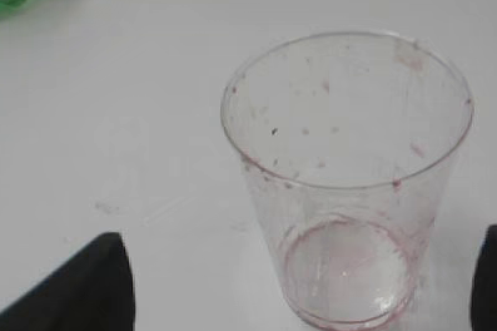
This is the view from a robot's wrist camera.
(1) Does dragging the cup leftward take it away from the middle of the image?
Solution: No
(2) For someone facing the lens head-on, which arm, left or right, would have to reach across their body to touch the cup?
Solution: Right
